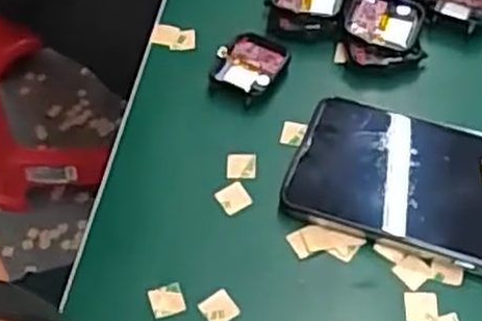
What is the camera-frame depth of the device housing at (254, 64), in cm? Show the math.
Opposite edges: (276, 42), (245, 106)
Physical span across the view: about 4.2 cm
Span in the image = sqrt((276 - 245)^2 + (106 - 42)^2) = 71 px
Focal length: about 780 px
Depth = focal length * physical span / span in the image = 780 * 4.2 / 71 = 46.1 cm
